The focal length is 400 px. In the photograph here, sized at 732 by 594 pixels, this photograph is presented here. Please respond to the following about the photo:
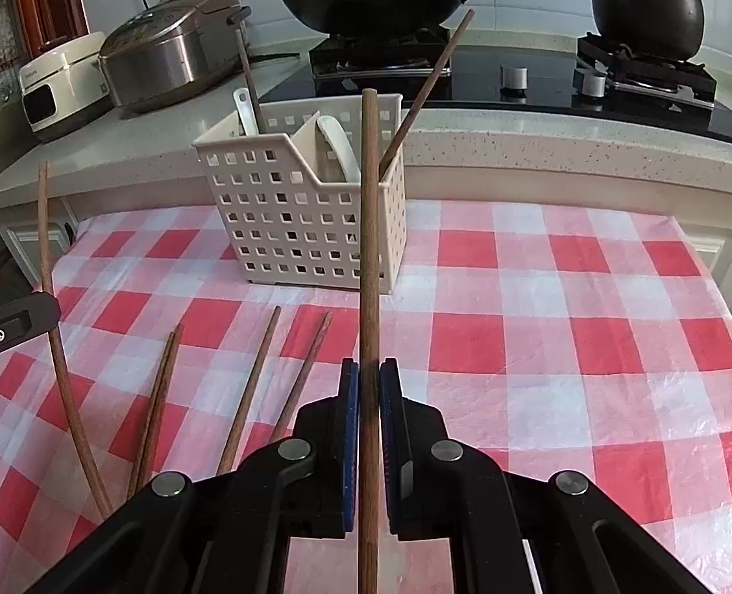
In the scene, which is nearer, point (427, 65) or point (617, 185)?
point (617, 185)

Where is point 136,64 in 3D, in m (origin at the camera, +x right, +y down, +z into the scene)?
(-0.413, -0.410, 0.540)

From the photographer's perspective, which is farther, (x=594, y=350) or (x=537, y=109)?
(x=537, y=109)

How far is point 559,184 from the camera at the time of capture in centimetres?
38.8

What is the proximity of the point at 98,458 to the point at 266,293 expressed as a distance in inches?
8.33

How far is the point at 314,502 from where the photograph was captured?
0.072 meters

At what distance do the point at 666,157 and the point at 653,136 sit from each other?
0.126 ft

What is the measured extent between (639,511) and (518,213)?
1.054ft

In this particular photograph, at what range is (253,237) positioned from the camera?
0.328 meters

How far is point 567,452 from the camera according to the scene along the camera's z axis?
0.218 m

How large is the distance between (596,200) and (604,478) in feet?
1.038

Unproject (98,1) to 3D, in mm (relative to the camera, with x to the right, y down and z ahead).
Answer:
(-814, -876, 747)

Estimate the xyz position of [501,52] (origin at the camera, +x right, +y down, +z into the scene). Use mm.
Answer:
(266, -473, 643)

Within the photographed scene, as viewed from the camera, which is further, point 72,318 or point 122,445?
point 72,318

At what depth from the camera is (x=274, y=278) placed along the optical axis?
1.175 ft

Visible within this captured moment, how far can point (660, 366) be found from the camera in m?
0.247

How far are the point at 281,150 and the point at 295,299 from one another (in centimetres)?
13.8

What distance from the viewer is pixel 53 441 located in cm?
24.9

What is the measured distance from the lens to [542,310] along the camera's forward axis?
0.307 m

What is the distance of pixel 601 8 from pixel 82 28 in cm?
137.2

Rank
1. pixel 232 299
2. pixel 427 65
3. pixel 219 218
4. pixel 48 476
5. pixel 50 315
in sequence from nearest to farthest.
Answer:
pixel 50 315, pixel 48 476, pixel 232 299, pixel 219 218, pixel 427 65

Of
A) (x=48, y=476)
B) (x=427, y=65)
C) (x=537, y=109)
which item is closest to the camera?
(x=48, y=476)

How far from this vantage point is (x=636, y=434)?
214 mm
